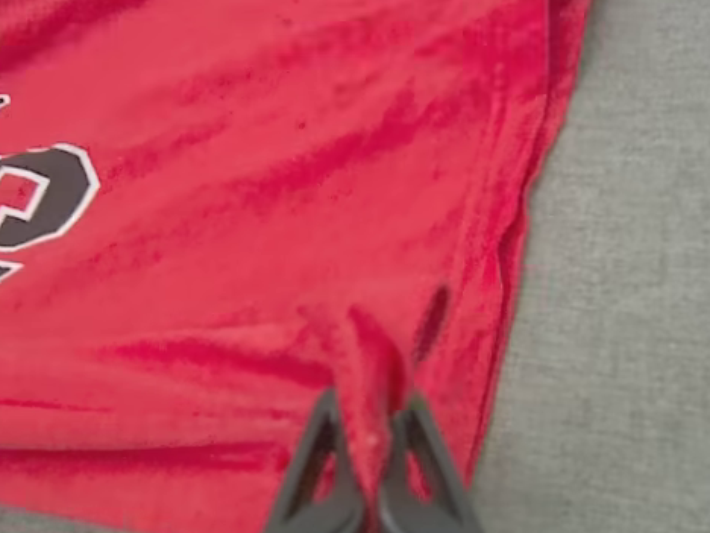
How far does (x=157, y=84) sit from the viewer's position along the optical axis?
0.928 feet

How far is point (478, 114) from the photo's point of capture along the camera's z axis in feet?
0.764

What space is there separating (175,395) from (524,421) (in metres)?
0.078

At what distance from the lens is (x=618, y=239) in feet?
0.633

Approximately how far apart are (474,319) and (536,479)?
42 millimetres

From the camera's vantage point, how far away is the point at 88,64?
314mm

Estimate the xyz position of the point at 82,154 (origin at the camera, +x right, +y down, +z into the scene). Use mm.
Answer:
(-95, -39, 267)

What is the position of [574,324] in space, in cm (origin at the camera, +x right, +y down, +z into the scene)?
(5.3, 1.4, 17.9)

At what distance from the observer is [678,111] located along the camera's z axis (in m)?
0.219

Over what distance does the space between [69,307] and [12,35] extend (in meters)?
0.166

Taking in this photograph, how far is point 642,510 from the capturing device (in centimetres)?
14.8

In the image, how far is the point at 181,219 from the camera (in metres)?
0.232

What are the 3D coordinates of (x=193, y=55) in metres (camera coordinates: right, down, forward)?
(-0.062, -0.080, 0.295)

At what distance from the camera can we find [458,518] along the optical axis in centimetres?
7.8

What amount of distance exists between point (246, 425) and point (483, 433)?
0.055 meters

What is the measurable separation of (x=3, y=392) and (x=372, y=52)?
0.547 ft

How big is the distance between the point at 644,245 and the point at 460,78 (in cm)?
8.5

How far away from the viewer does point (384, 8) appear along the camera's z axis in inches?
10.76
